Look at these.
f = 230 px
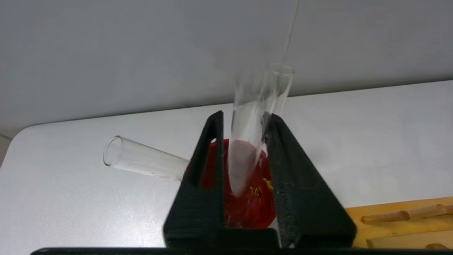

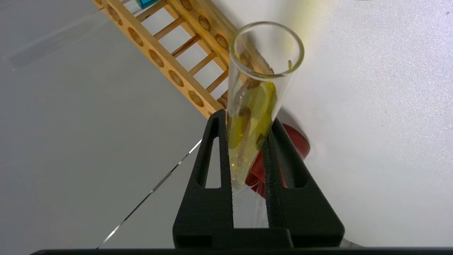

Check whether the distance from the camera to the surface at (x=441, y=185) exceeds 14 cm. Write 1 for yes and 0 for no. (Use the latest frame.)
1

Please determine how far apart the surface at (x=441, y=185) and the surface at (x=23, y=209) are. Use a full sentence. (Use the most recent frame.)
The distance from the surface at (x=441, y=185) to the surface at (x=23, y=209) is 54.8 cm.

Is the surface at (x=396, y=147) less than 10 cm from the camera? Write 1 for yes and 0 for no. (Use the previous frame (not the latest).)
0

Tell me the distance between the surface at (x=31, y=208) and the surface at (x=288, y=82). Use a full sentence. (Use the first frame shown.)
Going straight from the surface at (x=31, y=208) to the surface at (x=288, y=82) covers 35.7 cm.

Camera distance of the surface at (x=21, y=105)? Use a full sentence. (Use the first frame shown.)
Looking through the camera, the surface at (x=21, y=105) is about 29.4 cm away.

